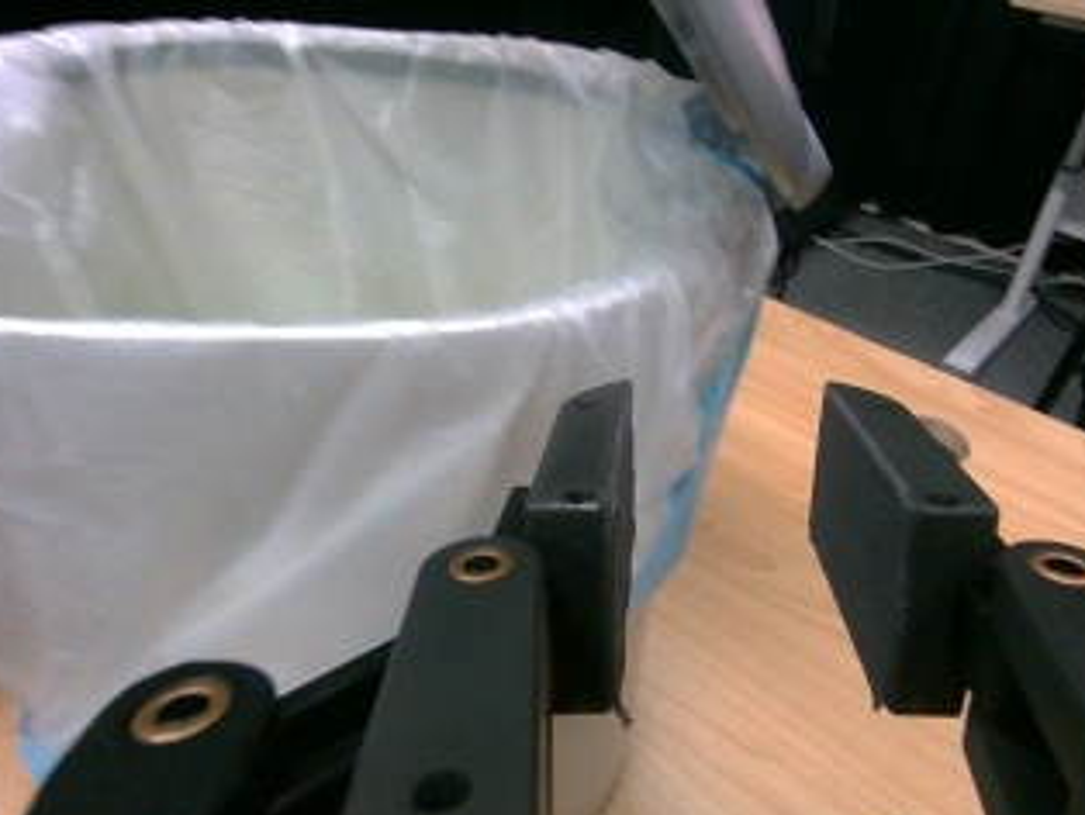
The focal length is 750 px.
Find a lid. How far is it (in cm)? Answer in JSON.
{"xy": [772, 119], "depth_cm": 14.8}
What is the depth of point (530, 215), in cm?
27.0
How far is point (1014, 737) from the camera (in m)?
0.07
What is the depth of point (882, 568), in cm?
8.3
